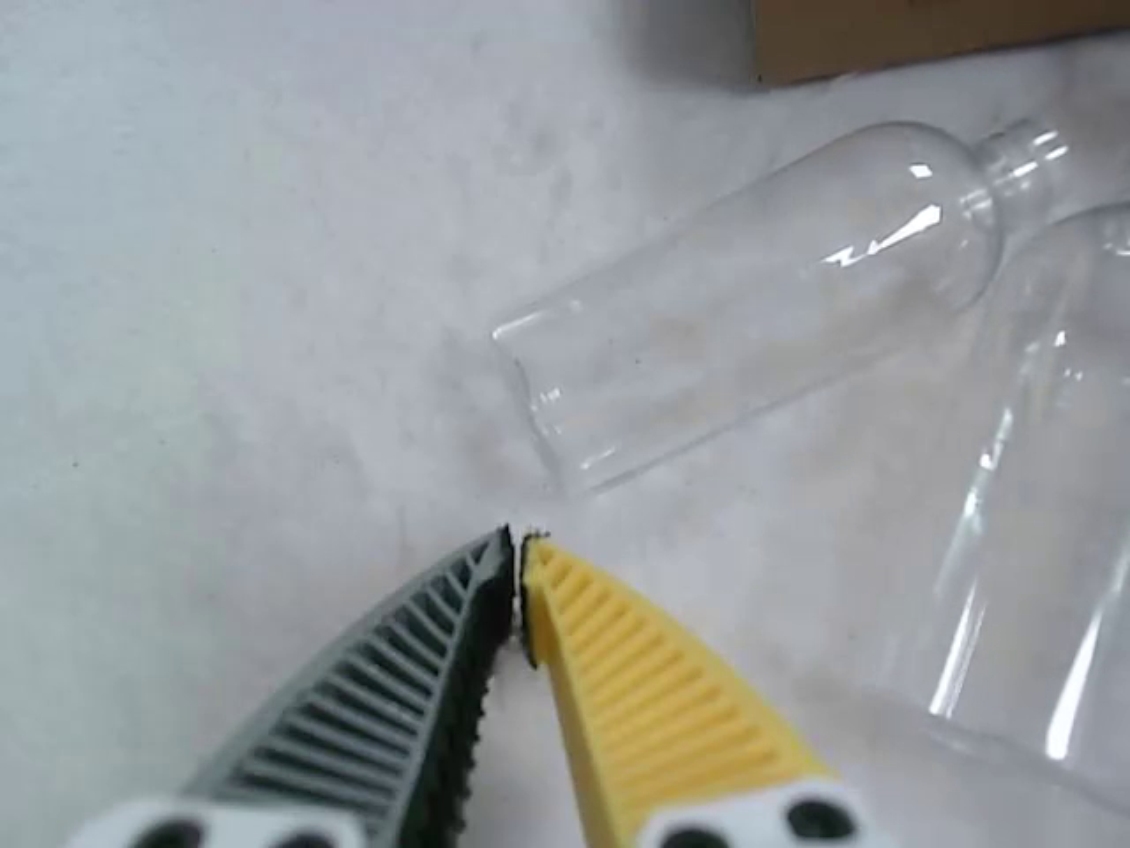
Input: I'd like the real length of the uncapped bottle at (760,310), please. I need it in centimeters. A rough figure will do.
Output: I make the uncapped bottle at (760,310) about 14 cm.
Input: Depth estimate for the uncapped bottle at (760,310), please. I need it in centimeters. A rough figure will do.
Output: Somewhere near 17 cm.
